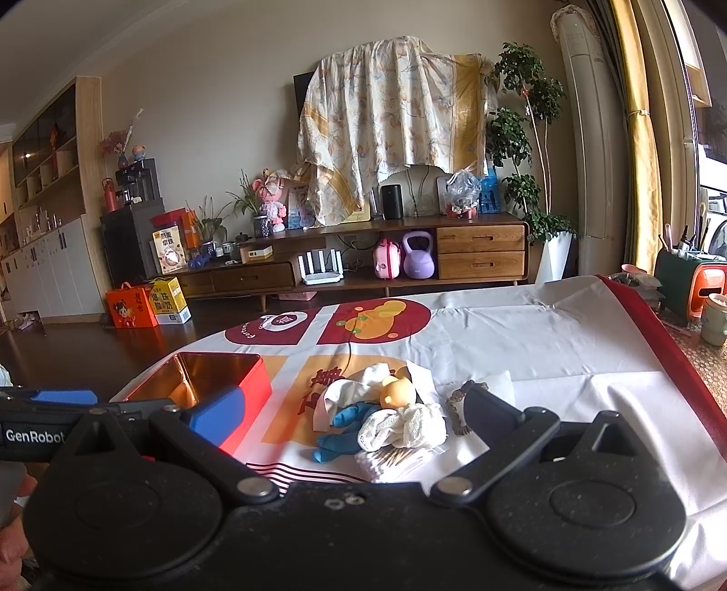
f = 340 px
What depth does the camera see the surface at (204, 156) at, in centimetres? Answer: 212.3 centimetres from the camera.
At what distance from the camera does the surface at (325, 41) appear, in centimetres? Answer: 167.8 centimetres.
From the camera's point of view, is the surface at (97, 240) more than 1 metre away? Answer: yes
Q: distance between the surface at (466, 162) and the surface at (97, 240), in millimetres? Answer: Estimated: 2931 millimetres.
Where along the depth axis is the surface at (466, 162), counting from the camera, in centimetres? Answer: It's about 178.1 centimetres away.
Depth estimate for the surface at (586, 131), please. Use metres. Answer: Close to 1.364 metres.
